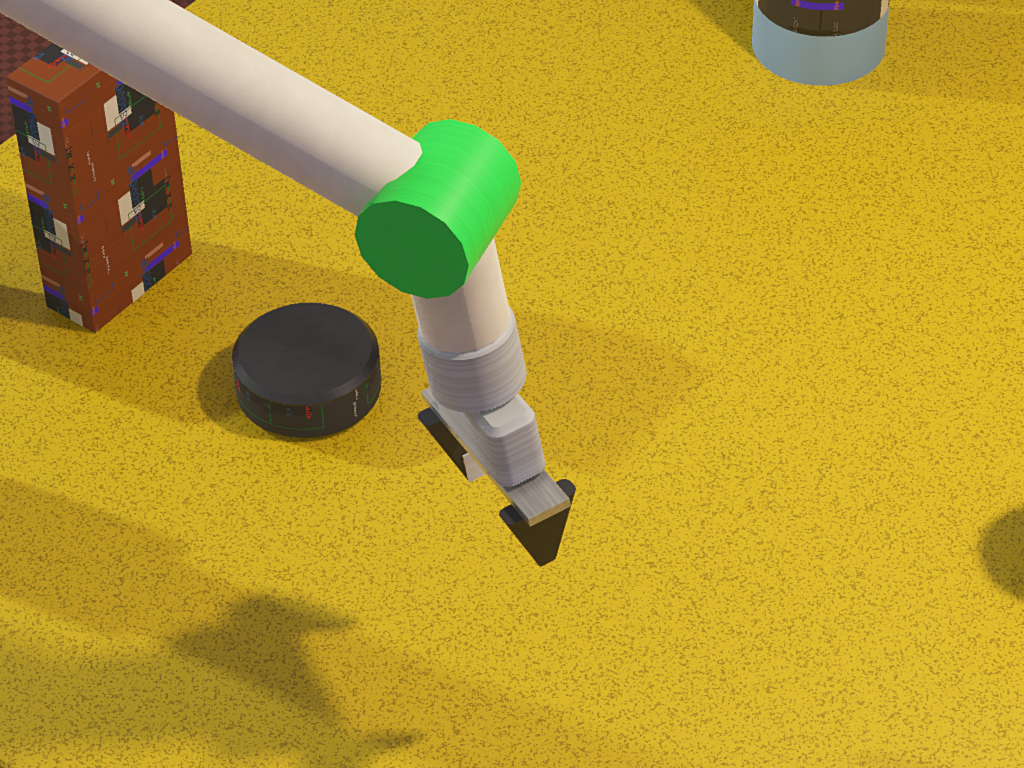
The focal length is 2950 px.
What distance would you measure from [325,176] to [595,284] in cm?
46.1

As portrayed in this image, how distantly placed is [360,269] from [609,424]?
201 mm

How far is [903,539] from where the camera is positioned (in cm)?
163.4

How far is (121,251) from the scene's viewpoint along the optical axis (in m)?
1.750

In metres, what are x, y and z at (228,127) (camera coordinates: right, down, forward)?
(-0.130, -0.117, 1.352)

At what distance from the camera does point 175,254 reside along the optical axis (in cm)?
179.8

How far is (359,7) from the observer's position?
198.8 centimetres

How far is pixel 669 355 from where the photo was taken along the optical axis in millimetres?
1742

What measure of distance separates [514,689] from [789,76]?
0.540 m

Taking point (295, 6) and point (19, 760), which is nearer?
point (19, 760)

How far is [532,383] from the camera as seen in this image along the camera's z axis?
172.7 centimetres

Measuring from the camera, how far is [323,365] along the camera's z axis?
169.1cm

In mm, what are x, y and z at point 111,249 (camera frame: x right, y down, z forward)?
(-236, -79, 1741)

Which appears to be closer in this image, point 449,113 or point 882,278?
point 882,278

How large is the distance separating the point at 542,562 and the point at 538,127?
49.8 cm

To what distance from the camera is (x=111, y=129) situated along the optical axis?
1691mm
